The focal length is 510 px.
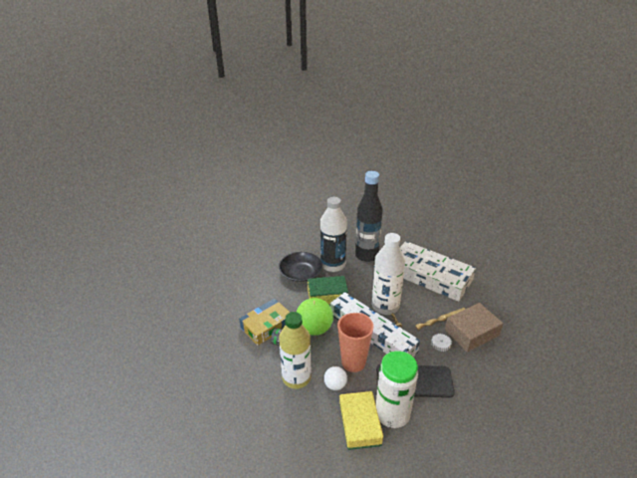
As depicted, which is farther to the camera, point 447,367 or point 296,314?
point 447,367

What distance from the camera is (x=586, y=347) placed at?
103.8 centimetres

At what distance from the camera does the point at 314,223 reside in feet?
4.546

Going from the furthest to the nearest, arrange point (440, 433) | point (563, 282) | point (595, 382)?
point (563, 282) > point (595, 382) > point (440, 433)

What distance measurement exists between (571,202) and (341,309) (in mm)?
821

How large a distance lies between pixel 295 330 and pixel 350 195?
68.9cm

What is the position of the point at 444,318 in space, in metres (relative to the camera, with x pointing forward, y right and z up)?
(1.092, 0.271, -0.170)

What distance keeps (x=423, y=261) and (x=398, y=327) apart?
221 mm

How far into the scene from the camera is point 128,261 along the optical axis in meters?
1.263

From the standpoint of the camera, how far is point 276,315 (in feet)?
3.517

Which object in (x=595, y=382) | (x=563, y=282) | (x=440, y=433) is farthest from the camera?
(x=563, y=282)

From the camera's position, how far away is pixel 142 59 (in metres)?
2.486

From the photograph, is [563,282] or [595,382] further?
[563,282]

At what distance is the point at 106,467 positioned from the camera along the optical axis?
2.759 feet

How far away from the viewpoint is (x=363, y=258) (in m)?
1.252

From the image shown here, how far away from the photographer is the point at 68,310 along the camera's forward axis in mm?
1130

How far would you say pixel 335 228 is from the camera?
1.149 m

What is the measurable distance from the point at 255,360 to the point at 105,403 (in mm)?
286

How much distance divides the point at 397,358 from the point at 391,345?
0.162 m

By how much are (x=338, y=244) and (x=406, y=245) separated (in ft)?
0.590

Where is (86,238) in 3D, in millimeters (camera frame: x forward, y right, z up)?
(1338, -613, 1)

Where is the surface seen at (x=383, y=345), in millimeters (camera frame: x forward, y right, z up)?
(1020, 131, -213)

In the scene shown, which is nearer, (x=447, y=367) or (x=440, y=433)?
(x=440, y=433)
